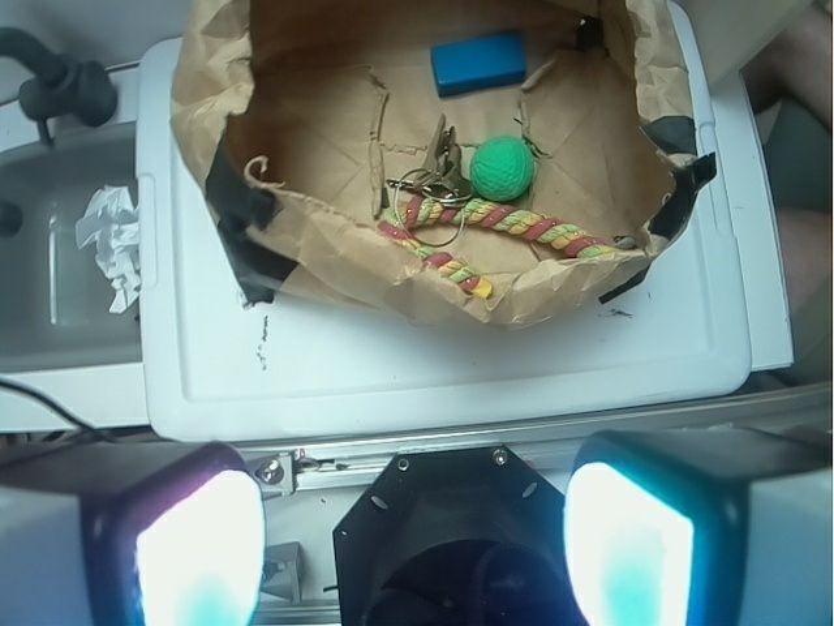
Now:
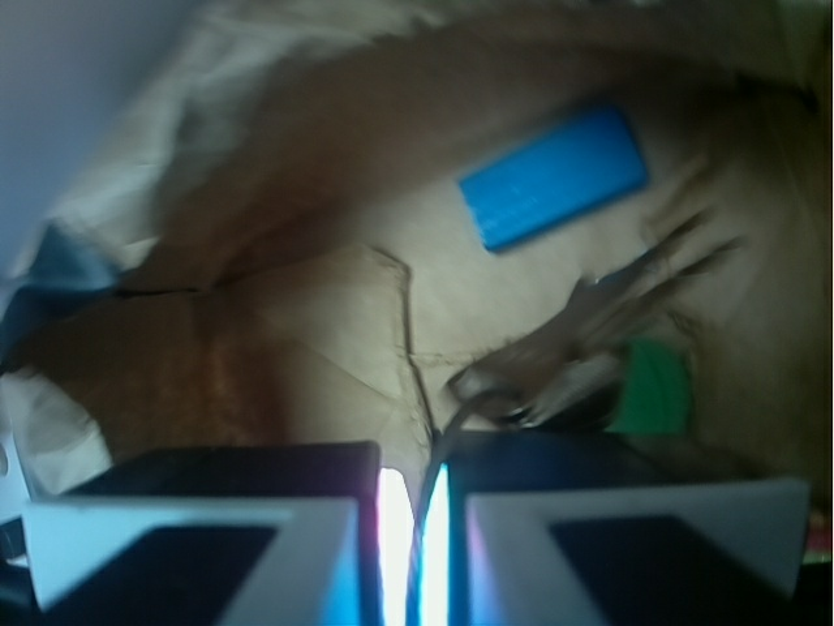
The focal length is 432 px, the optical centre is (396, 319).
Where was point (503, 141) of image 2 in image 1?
[458, 39]
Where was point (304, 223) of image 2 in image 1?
[329, 51]
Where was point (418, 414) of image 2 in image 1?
[377, 171]
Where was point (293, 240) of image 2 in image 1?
[319, 60]
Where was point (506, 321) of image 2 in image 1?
[439, 134]
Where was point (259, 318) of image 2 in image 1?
[279, 102]
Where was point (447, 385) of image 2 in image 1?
[396, 162]
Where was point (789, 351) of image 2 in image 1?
[581, 175]
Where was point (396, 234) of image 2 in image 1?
[386, 72]
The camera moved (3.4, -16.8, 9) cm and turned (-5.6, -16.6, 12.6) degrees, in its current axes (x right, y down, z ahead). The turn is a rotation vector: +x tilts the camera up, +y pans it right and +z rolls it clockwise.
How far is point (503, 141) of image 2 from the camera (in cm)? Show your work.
Same point in image 1: (458, 39)
Lens distortion: too large to triangulate
Depth by eye ≈ 16.2 cm
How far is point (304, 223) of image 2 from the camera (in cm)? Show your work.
Same point in image 1: (329, 51)
Lens distortion: too large to triangulate
Depth by eye ≈ 19.2 cm
